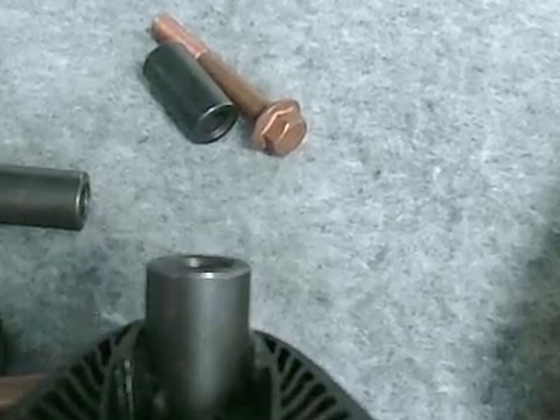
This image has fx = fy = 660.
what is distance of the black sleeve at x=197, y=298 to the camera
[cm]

11.4 centimetres

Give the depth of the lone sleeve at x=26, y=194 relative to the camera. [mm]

179 millimetres

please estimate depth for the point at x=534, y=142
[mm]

239 millimetres

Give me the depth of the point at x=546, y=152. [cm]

23.7 centimetres

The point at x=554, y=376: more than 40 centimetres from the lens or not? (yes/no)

No

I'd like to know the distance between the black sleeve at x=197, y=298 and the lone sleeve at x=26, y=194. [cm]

8.8 centimetres

